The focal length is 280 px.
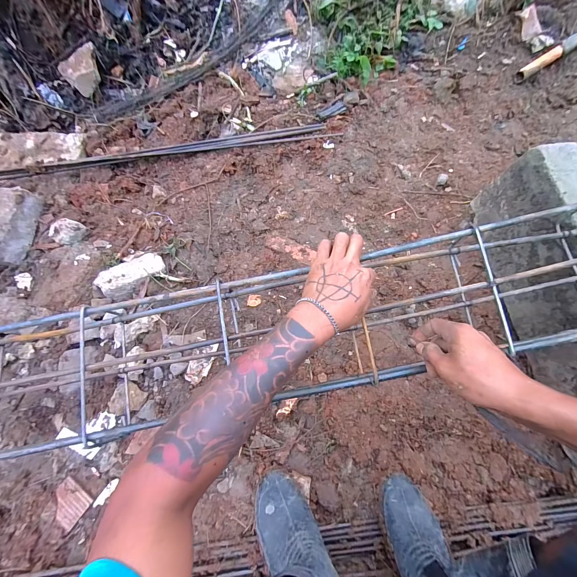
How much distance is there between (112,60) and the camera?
3.146ft

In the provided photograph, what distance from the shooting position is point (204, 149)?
0.820m

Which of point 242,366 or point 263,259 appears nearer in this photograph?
point 242,366

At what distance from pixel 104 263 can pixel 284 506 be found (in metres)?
0.692

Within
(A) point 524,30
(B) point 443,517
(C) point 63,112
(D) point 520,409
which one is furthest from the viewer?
(C) point 63,112

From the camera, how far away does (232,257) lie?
0.702m

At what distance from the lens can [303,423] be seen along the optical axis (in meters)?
0.581

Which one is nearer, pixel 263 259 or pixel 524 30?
pixel 263 259

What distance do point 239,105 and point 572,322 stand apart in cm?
96.0

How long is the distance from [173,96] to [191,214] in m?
0.449

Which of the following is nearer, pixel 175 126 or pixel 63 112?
pixel 175 126

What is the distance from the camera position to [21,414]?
0.596 m

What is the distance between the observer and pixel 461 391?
0.901 ft

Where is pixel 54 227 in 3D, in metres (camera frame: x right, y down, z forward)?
(-0.634, -0.166, 0.754)

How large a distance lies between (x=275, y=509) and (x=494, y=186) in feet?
2.678

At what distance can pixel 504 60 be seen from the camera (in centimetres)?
88.3

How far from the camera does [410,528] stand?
0.470 m

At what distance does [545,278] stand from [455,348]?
1.422 feet

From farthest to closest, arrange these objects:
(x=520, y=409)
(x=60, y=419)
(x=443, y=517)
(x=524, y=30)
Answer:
1. (x=524, y=30)
2. (x=60, y=419)
3. (x=443, y=517)
4. (x=520, y=409)

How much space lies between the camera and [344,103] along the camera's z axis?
842 millimetres

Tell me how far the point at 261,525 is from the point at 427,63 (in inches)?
51.09

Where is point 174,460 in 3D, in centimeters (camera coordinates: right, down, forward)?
(-8.9, 13.4, 21.6)

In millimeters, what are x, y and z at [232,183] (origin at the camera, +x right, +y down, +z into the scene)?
(-159, -302, 794)
